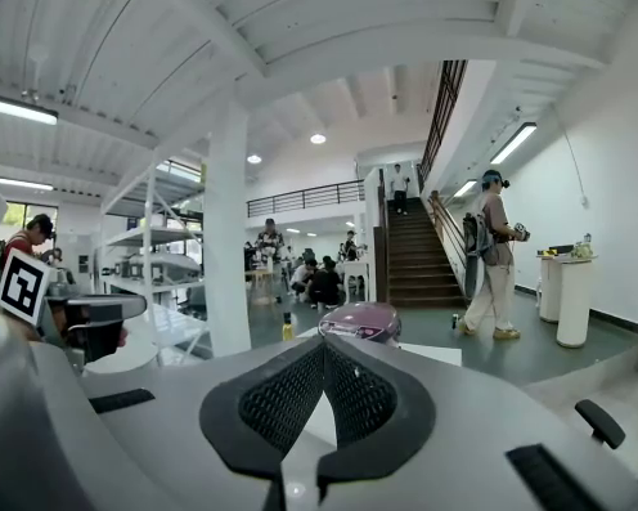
What's the distance to the rice cooker at (359, 323) from the camera position? Answer in a sentence.
Relative to the camera, the rice cooker at (359, 323) sits at a depth of 0.59 m.

The staircase at (419, 254) is how far from the camera? Answer in a sentence.
In this image, the depth of the staircase at (419, 254) is roughly 3.72 m.

How much more distant from the viewpoint is the spot at pixel (385, 122) than the spot at pixel (475, 121)? Answer in a sentence.
How much farther the spot at pixel (385, 122) is than the spot at pixel (475, 121) from the camera: 4.76 m.

Can you tell how far the spot at pixel (272, 98) is from the camera? Answer in a sentence.
In this image, the depth of the spot at pixel (272, 98) is roughly 1.45 m.

Depth to the spot at pixel (169, 156), please. Answer in a sentence.
The camera's distance to the spot at pixel (169, 156) comes out to 2.19 m.

Is it more than 3.2 m from the camera to the spot at pixel (355, 120)? (Y/N)
Y

How far does the camera sit from the spot at pixel (299, 332)? Answer in a sentence.
Along the camera's viewing axis, the spot at pixel (299, 332) is 2.40 m out.

Measure the spot at pixel (355, 120) to the rice cooker at (359, 323), straight line. Answer in a sentence.
In the real scene, the spot at pixel (355, 120) and the rice cooker at (359, 323) are separated by 8.47 m, point to point.

